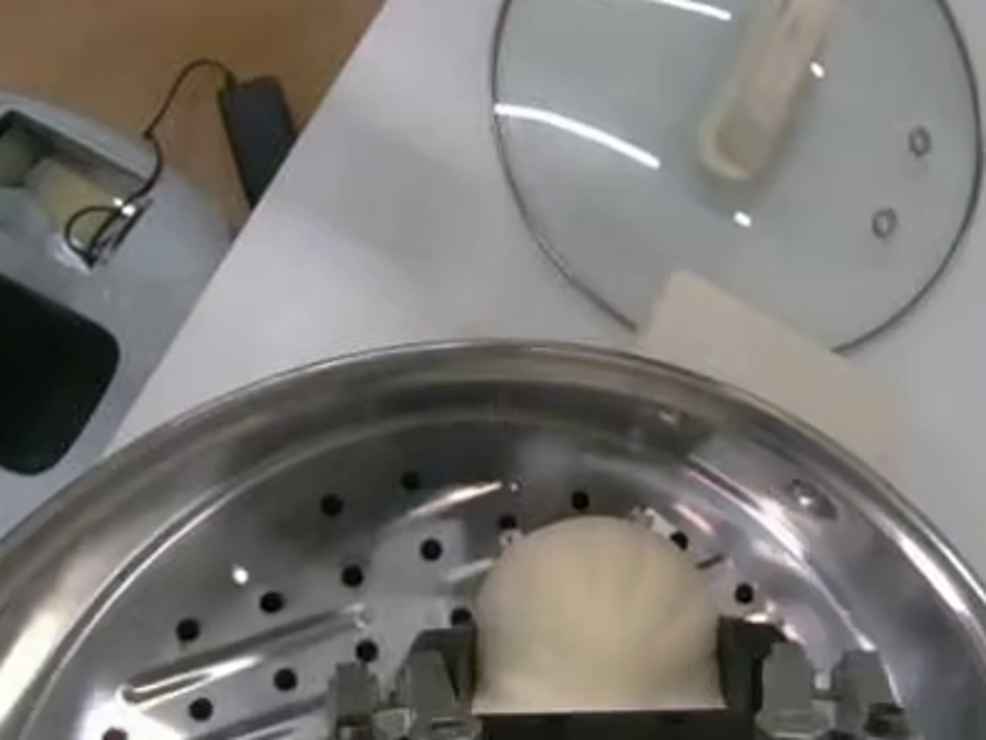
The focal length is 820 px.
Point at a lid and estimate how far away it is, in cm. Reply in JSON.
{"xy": [736, 152], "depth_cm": 40.4}
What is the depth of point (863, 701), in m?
0.162
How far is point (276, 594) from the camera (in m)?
0.246
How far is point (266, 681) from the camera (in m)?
0.242
